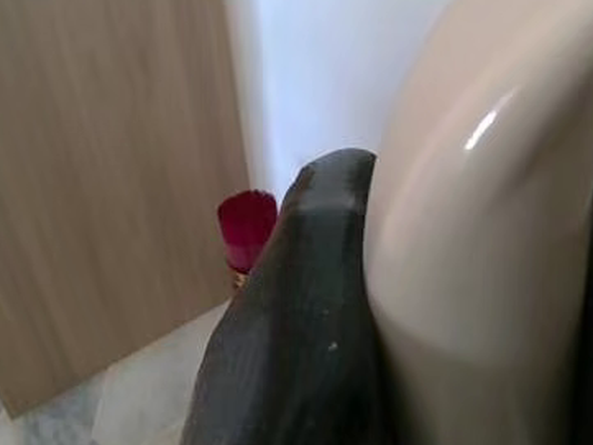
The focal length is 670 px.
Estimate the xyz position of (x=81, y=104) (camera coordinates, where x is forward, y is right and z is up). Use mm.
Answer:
(879, -273, 153)

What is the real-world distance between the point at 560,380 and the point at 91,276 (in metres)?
1.000

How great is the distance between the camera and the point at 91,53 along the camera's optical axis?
0.857 metres

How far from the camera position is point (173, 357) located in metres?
1.115

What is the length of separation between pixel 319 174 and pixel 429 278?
0.025 m

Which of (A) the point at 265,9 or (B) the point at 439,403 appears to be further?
(A) the point at 265,9

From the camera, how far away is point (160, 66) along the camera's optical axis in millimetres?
914

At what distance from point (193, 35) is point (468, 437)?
0.913 m

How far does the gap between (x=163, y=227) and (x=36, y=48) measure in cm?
32.5

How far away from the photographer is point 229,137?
103.3 centimetres

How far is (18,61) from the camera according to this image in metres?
0.819

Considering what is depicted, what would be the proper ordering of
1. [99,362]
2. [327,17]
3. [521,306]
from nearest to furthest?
[521,306], [327,17], [99,362]

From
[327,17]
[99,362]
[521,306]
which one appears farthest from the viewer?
[99,362]

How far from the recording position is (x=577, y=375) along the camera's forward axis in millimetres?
62

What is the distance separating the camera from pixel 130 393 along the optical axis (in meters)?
1.063

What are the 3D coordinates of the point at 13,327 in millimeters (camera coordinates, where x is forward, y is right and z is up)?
(970, -383, -142)

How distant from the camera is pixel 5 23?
0.795 metres

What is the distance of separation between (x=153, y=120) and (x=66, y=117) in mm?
116

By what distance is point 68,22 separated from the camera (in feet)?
2.709

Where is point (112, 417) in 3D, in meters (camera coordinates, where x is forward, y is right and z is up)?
(1.031, -0.266, -0.284)

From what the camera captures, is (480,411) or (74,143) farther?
(74,143)

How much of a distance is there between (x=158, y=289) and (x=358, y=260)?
1.066 meters

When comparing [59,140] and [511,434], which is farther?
[59,140]
